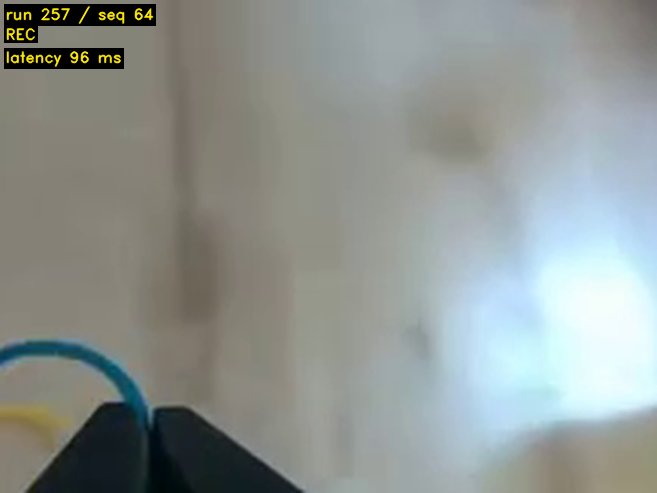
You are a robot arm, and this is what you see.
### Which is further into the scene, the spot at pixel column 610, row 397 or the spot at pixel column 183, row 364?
The farther one is the spot at pixel column 610, row 397.

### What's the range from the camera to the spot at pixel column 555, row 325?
Somewhere near 308 mm.

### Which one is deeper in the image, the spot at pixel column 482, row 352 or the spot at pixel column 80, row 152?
the spot at pixel column 482, row 352

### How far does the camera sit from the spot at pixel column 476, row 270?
That's 300 mm.

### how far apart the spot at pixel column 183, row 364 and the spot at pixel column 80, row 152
approx 58 mm

